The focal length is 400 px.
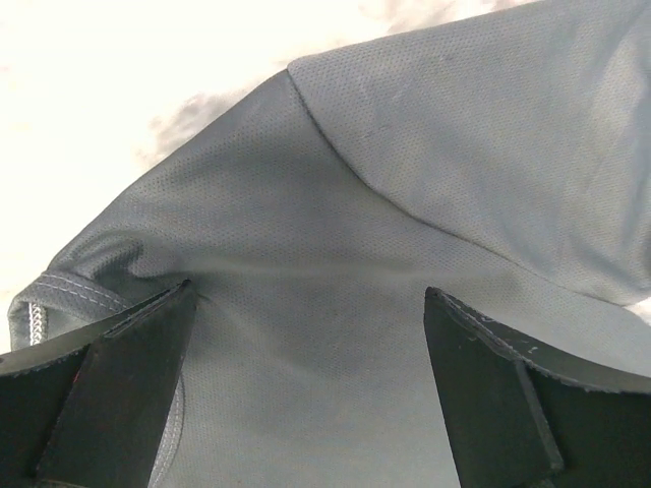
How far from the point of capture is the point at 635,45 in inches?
6.41

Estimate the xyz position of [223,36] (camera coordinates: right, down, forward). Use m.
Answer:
(-0.033, -0.069, 0.130)

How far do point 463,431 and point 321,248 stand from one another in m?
0.084

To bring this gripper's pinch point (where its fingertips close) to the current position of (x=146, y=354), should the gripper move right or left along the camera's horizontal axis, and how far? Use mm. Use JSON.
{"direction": "left", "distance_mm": 44}

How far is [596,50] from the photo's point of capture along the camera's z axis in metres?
0.163

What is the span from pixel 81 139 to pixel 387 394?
175mm

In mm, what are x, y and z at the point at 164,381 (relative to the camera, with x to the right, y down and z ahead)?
(-49, 42, 122)

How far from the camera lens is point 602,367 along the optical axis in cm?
7.6

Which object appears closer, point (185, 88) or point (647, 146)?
point (185, 88)

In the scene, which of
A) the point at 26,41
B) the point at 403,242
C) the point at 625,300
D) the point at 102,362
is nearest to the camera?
the point at 102,362

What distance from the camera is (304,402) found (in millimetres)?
195

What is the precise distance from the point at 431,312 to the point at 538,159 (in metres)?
0.094

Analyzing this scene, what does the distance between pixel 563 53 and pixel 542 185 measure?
0.182 feet

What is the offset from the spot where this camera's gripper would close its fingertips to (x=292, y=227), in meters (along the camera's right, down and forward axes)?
(-0.006, -0.025, 0.007)

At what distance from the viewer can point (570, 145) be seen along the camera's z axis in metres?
0.179

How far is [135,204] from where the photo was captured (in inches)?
5.37

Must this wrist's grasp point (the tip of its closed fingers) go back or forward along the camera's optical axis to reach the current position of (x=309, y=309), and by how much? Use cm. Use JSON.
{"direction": "forward", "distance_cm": 2.7}

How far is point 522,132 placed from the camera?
0.170 m

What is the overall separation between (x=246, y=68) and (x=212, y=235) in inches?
2.33

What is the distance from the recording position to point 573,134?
0.581 ft

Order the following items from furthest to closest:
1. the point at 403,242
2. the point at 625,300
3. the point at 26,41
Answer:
the point at 625,300
the point at 403,242
the point at 26,41

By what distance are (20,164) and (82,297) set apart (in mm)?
48

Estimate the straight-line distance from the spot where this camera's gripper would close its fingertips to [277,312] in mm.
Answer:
30

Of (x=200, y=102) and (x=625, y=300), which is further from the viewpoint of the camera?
(x=625, y=300)

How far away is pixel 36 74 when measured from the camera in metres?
0.123

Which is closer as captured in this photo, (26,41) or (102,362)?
(102,362)

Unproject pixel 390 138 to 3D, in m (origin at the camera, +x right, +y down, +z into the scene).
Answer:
(0.025, -0.041, 0.153)
